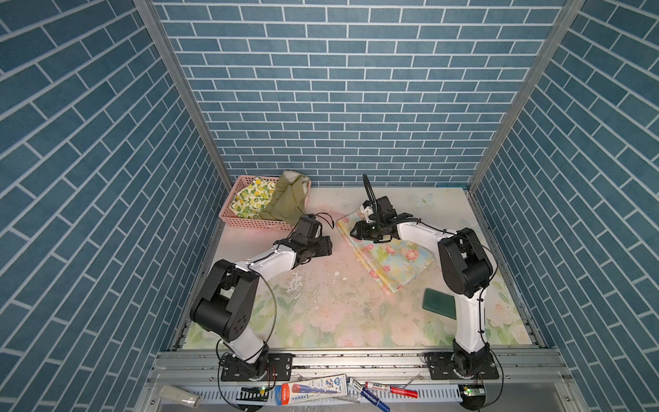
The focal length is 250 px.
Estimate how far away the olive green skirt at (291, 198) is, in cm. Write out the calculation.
True size ~ 24.2 cm
Edges: (278, 221), (304, 174)
Size in the image = sqrt((304 - 278)**2 + (221 - 174)**2) = 54 px
Distance = focal length * true size / size in the image = 250 * 24.2 / 54 = 112.0 cm
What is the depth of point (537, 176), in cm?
86.4
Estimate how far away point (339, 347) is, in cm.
79.6
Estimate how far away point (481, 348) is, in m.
0.648
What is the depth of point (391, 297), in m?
0.895
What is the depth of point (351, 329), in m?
0.824
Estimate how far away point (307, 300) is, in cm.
88.7
